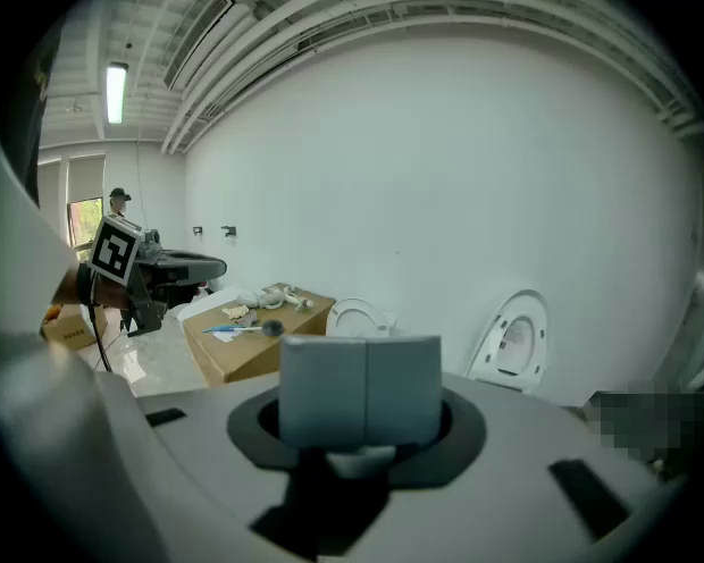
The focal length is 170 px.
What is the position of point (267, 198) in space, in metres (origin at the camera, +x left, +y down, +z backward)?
(0.692, -0.679, -1.236)

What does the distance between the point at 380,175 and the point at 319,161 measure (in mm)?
435

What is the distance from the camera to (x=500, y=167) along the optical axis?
549 mm

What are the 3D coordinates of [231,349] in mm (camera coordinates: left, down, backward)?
(544, 305, -653)

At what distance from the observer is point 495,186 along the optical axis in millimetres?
587

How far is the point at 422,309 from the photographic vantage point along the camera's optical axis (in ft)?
2.999

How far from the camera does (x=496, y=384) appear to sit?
2.046 ft

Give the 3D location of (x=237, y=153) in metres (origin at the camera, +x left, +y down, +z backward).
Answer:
(1.148, -1.272, -1.288)

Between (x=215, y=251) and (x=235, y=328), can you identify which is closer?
(x=235, y=328)

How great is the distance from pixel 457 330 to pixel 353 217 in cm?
87.9

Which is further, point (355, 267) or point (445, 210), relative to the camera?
point (355, 267)

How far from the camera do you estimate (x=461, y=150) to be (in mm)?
608

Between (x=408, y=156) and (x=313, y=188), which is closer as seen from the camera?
(x=408, y=156)

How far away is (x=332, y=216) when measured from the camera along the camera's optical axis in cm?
101.6

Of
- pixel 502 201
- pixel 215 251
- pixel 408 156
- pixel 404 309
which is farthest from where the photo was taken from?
pixel 215 251

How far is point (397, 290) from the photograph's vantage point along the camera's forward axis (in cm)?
94.9

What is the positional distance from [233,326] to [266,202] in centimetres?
100.1

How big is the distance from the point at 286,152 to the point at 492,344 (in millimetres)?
1736

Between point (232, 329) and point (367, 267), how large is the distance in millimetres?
816

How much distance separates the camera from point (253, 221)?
1.380 metres

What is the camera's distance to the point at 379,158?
0.798 m

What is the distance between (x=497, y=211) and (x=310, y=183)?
108.8 centimetres

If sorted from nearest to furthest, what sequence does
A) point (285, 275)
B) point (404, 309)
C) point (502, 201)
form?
point (502, 201) → point (404, 309) → point (285, 275)
